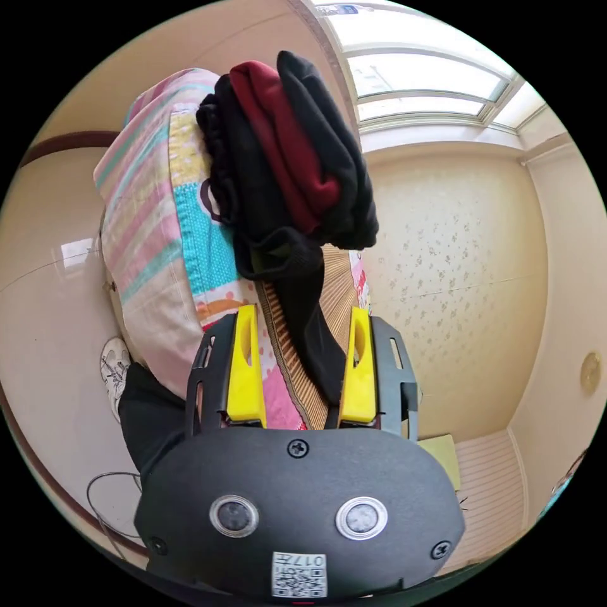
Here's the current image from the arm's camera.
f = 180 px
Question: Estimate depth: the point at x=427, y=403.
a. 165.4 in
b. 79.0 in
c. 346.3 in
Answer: b. 79.0 in

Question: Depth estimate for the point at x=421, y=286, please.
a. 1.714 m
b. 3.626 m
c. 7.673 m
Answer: a. 1.714 m

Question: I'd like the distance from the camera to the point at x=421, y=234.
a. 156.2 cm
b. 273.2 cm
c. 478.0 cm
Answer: a. 156.2 cm

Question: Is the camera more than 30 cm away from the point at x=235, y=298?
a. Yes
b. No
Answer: b. No

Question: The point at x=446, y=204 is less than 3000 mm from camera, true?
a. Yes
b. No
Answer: a. Yes

